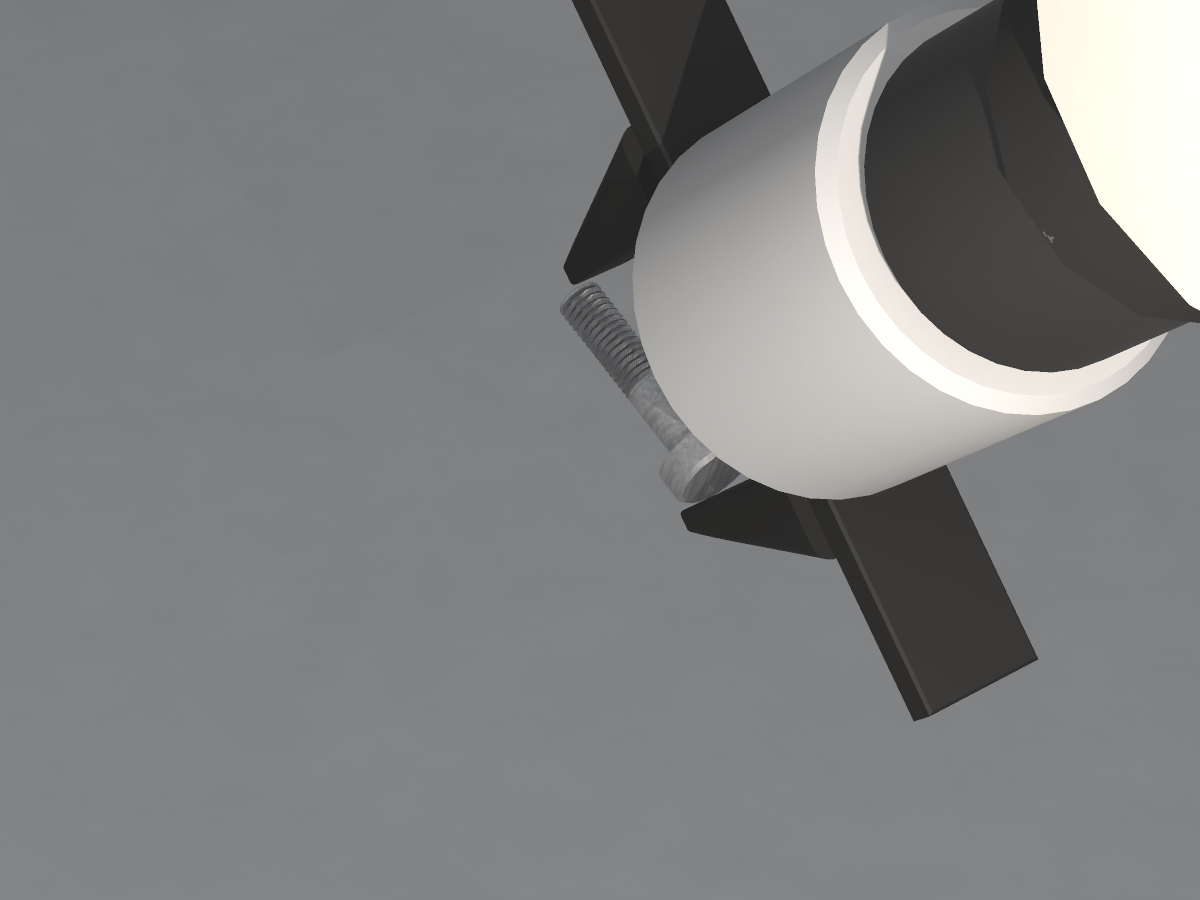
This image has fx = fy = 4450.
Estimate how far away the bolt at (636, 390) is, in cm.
73.9
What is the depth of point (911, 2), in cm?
344.8
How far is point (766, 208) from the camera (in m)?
0.627
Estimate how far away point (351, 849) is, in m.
2.615
